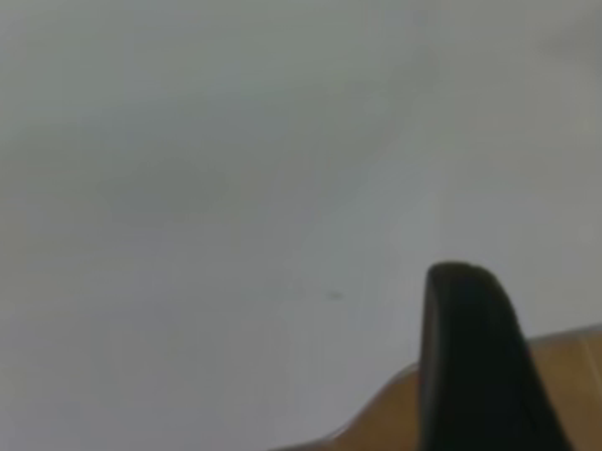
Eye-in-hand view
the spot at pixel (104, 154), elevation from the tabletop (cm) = 0
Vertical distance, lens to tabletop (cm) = 47
